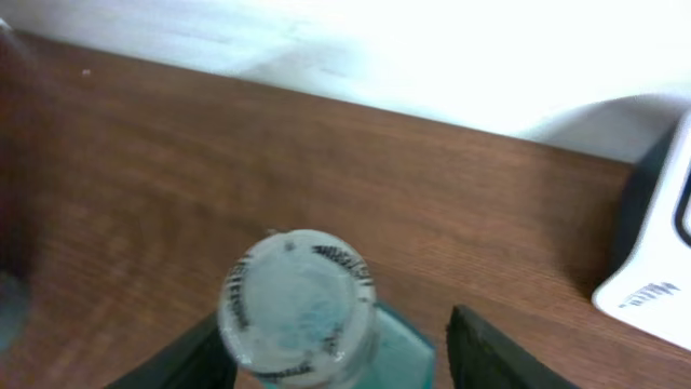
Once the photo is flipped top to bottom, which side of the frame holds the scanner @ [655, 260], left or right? Right
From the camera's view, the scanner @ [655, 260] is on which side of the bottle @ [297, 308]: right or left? Right
